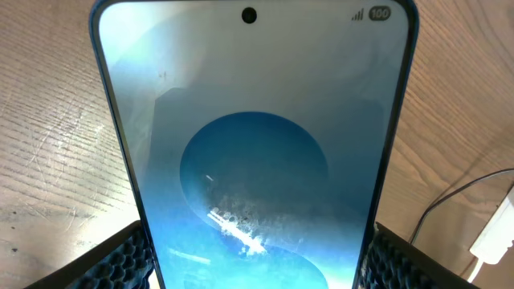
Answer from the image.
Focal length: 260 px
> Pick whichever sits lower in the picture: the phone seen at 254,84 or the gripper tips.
the gripper tips
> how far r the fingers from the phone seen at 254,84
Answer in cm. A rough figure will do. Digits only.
6
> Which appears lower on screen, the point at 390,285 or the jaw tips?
the point at 390,285
